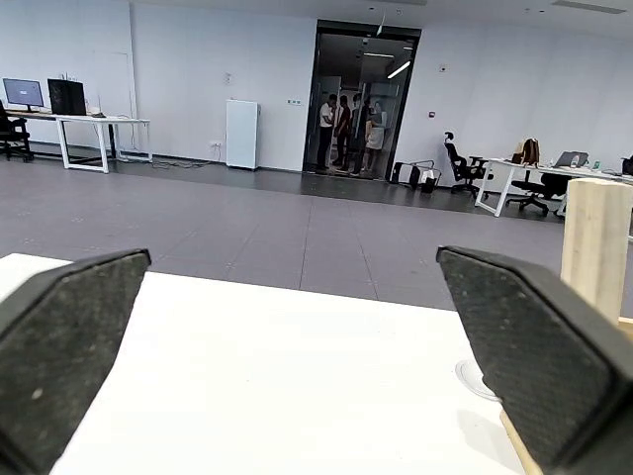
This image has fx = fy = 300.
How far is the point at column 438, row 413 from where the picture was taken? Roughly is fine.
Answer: About 30 centimeters.
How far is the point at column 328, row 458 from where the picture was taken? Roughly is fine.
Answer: About 24 centimeters.
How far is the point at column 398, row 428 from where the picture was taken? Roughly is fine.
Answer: About 28 centimeters.
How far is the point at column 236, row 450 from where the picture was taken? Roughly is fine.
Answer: About 24 centimeters.
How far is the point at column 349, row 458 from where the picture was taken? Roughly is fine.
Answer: About 24 centimeters.
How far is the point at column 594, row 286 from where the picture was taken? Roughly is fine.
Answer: About 20 centimeters.
